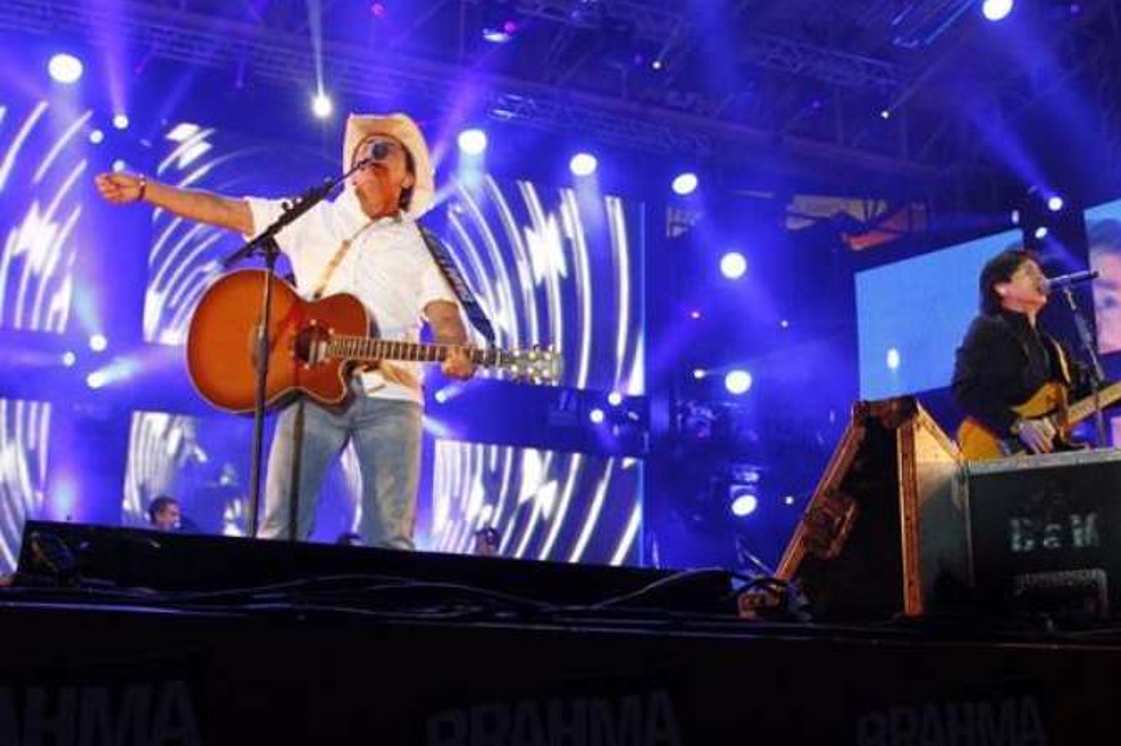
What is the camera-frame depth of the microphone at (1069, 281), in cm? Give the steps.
Edges: (1047, 285), (1098, 275)
Physical size parallel to the image plane ≈ 23.3 cm
Size in the image = sqrt((1098 - 1047)^2 + (285 - 275)^2) = 52 px
Focal length ≈ 1180 px
Depth = focal length * physical size / size in the image = 1180 * 23.3 / 52 = 528.7 cm
